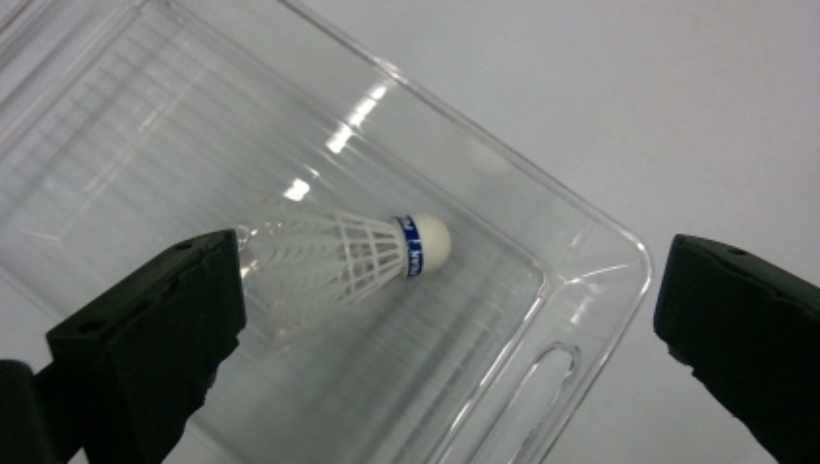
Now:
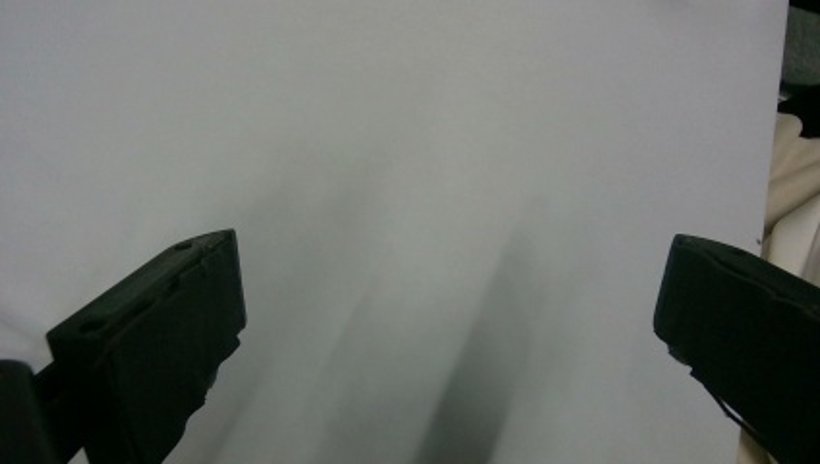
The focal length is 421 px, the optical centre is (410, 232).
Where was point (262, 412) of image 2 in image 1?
[645, 310]
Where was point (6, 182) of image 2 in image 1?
[471, 124]
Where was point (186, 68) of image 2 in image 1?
[581, 39]
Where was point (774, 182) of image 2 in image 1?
out of view
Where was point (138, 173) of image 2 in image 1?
[555, 127]
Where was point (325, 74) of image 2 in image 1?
[688, 54]
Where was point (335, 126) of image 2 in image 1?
[696, 104]
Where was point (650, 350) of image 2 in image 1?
out of view
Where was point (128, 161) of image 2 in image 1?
[547, 117]
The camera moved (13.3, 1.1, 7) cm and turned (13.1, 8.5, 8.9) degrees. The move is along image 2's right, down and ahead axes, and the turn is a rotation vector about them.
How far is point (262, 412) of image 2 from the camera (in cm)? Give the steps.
In image 1: (645, 310)
Lens distortion: small
Without the rotation = (645, 310) rotated by (-13.1, -8.5, -8.9) degrees = (596, 372)
Shift in x = 596 - 262 = 334 px
Pixels from centre = 596 - 410 = 186 px
Depth = (focal length * move right - pixels from centre * move ahead) / shift = (421 * 13.3 - 186 * 7) / 334 = (5599.3 - 1302) / 334 = 4297.3 / 334 = 12.9 cm
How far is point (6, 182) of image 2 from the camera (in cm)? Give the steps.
In image 1: (471, 124)
Lens distortion: small
Without the rotation = (471, 124) rotated by (-13.1, -8.5, -8.9) degrees = (398, 220)
Shift in x = 398 - 6 = 392 px
Pixels from centre = 398 - 410 = -12 px
Depth = (focal length * move right - pixels from centre * move ahead) / shift = (421 * 13.3 - (-12) * 7) / 392 = (5599.3 - (-84)) / 392 = 5683.3 / 392 = 14.5 cm
